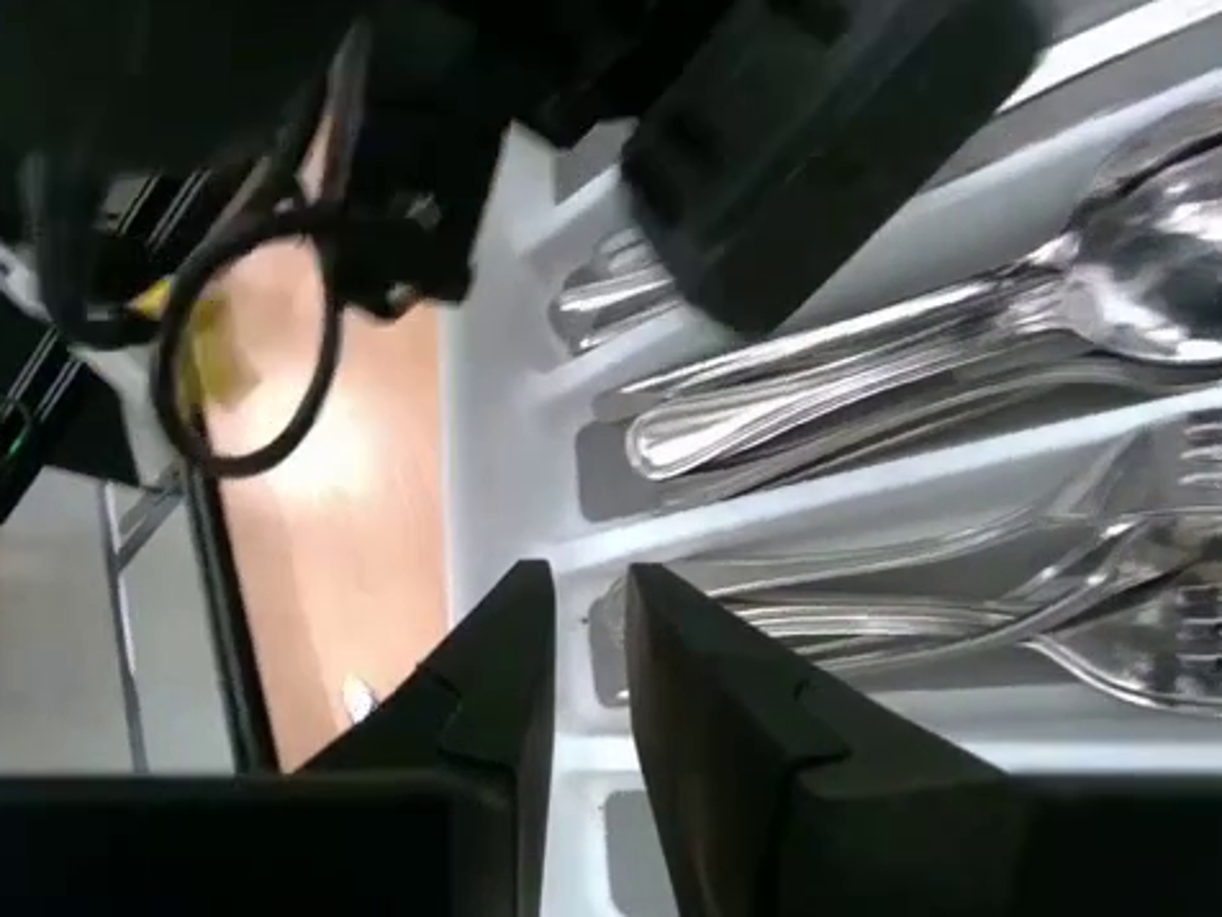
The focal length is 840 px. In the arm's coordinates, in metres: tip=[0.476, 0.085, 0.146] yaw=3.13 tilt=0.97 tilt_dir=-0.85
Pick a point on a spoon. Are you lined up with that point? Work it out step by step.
Spoon: at (1195, 286)
Where the gripper would land, going straight down: (928, 648)
Offset right in the picture ≈ 0.063 m
Offset up in the picture ≈ 0.061 m
Picture right, in the arm's axes = (cos(yaw), sin(yaw)) = (cos(3.13), sin(3.13)) = (-1.000, 0.012)
Picture up, in the arm's axes = (-sin(yaw), cos(yaw)) = (-0.012, -1.000)
Move = offset right × picture right + offset up × picture up = 0.063 × (-1.000, 0.012) + 0.061 × (-0.012, -1.000) = (-0.064, -0.060) m
New position = tip + move = (0.476, 0.085) + (-0.064, -0.060) = (0.412, 0.025) m
Length of the move = √((-0.064)² + (-0.060)²) = 0.088 m
Lined up (within 0.02 m)? 0.088 ≥ 0.02, so no
